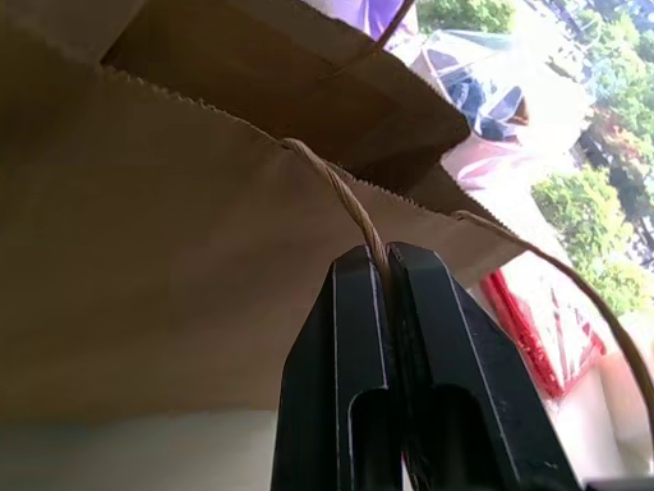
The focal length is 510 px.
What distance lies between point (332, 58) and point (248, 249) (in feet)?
0.421

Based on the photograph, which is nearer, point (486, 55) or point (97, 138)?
point (97, 138)

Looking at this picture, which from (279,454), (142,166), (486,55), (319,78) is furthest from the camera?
(486,55)

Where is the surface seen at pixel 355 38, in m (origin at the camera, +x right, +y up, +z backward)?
(0.012, 0.084, -0.202)

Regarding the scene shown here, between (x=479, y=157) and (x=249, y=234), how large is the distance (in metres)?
0.413

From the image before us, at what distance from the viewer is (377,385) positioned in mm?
64

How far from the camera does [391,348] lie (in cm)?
7.2

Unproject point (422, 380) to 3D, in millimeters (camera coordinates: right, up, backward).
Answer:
(12, -17, -66)

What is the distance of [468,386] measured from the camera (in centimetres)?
6.2

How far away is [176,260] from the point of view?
3.97 inches

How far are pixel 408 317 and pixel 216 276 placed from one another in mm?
51

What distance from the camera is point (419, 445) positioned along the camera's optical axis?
2.60 inches

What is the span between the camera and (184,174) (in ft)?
0.280

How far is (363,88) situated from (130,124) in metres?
0.165

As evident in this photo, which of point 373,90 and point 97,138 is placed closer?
point 97,138

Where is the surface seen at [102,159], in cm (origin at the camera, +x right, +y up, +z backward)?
(-3.6, 1.4, -7.9)

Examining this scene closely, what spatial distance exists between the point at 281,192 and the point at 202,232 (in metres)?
0.017

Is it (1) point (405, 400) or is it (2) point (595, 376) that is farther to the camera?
(2) point (595, 376)

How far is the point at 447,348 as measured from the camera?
67 mm

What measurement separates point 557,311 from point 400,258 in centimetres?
47.4

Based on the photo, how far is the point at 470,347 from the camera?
0.223 feet

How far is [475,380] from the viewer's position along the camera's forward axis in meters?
0.063

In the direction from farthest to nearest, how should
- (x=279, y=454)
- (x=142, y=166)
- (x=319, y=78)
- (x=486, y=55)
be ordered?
(x=486, y=55) > (x=319, y=78) > (x=142, y=166) > (x=279, y=454)
